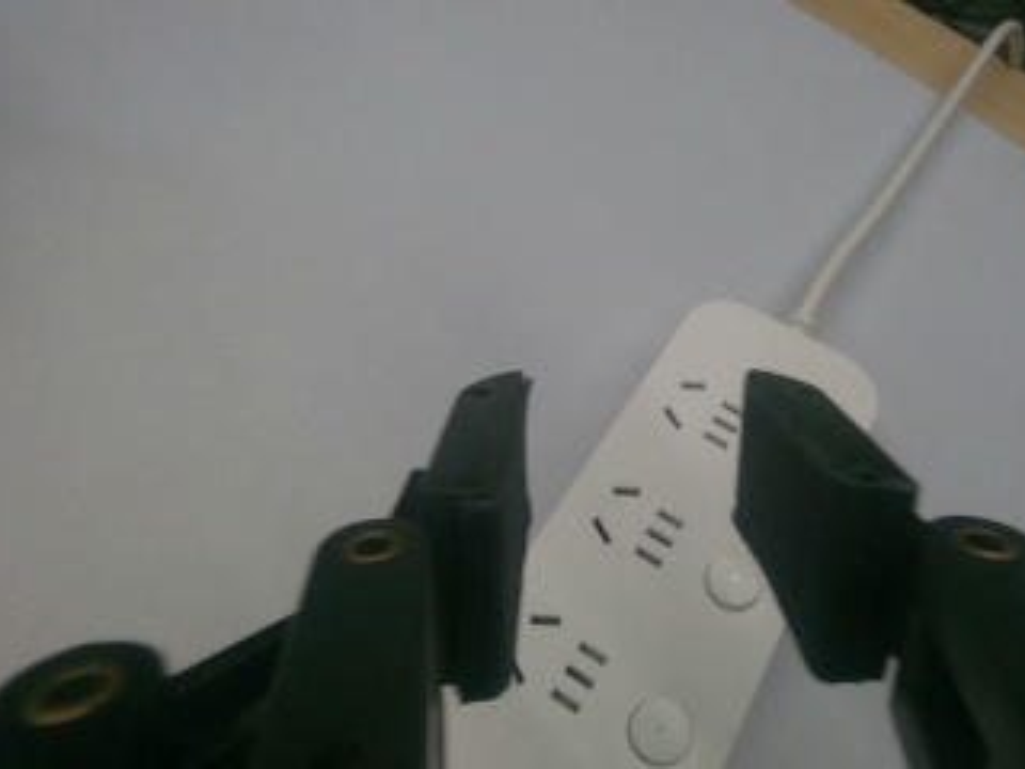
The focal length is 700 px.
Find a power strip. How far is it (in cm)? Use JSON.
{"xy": [651, 616], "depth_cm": 17.7}
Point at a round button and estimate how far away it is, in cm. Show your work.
Pixel: (661, 725)
Edges: (629, 730), (690, 730)
Span in pixels = 690 - 629 = 61 px
Actual span ≈ 1.4 cm
Distance = focal length · actual span / span in pixels = 700 · 1.4 / 61 = 16.1 cm
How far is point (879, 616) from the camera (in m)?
0.077
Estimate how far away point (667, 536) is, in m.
0.189
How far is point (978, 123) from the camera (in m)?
0.349
